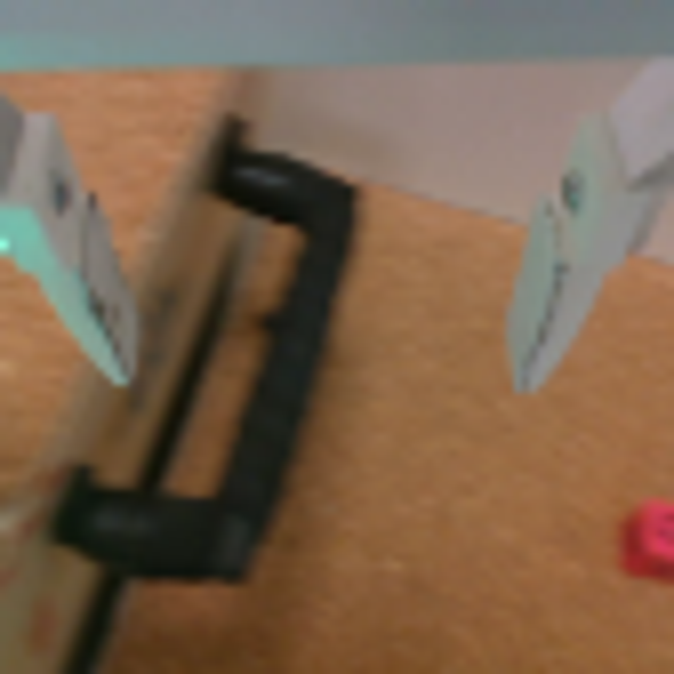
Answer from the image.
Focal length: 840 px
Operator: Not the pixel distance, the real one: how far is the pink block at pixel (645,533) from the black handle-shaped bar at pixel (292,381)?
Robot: 9.7 inches
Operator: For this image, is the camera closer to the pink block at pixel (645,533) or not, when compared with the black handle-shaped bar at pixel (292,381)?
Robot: nope
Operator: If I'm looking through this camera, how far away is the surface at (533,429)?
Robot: 21.9 inches
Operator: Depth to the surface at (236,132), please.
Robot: 16.8 inches
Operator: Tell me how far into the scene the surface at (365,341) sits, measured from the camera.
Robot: 22.3 inches
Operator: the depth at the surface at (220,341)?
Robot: 20.9 inches
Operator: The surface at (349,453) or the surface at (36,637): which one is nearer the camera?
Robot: the surface at (36,637)
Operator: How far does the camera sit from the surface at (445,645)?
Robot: 18.4 inches
